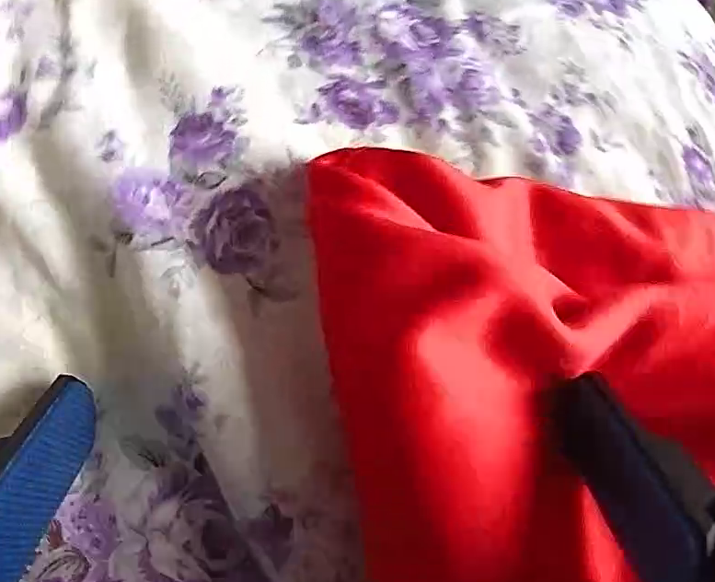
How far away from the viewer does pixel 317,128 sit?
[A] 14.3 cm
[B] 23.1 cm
A
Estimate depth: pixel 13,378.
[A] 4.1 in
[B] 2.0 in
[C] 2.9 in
A
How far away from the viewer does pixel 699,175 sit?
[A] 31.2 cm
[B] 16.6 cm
B
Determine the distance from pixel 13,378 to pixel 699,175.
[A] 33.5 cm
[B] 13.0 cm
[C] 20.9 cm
C
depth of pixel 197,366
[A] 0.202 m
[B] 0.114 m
B
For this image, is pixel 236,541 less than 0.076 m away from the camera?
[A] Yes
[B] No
B
